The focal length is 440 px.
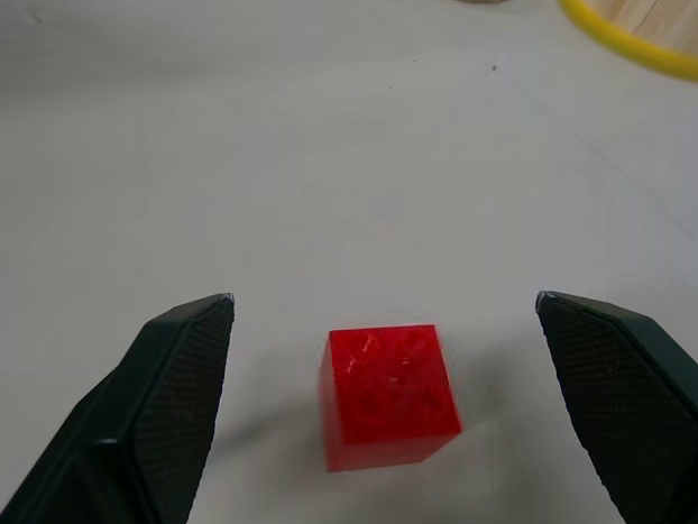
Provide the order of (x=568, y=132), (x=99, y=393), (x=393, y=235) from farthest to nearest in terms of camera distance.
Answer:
(x=568, y=132)
(x=393, y=235)
(x=99, y=393)

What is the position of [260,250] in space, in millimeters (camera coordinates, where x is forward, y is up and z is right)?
(159, 4, -32)

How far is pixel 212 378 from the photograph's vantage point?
0.09 metres

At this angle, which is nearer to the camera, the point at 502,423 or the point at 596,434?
the point at 596,434

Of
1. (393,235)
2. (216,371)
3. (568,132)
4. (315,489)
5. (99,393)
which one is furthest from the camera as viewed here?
(568,132)

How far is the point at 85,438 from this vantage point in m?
0.06

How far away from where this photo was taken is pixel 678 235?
20.6cm

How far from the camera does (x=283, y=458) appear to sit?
0.12m

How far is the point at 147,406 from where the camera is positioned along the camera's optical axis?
6.0 cm

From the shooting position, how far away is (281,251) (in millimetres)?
160

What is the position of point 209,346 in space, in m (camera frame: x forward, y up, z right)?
(0.085, -0.016, -0.027)

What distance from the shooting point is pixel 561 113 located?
251 mm

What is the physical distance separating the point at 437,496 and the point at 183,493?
0.07 metres

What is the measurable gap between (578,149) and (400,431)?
200 millimetres

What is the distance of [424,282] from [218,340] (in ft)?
0.30

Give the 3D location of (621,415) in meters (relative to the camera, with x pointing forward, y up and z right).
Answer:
(0.074, -0.026, 0.045)

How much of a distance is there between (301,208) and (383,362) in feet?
0.29

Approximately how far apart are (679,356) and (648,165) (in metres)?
0.21

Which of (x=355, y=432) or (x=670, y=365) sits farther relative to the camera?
(x=355, y=432)

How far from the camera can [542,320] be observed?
3.95 inches

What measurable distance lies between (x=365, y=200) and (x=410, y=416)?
0.10m

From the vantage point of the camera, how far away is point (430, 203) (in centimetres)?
19.0

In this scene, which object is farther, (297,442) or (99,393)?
(297,442)
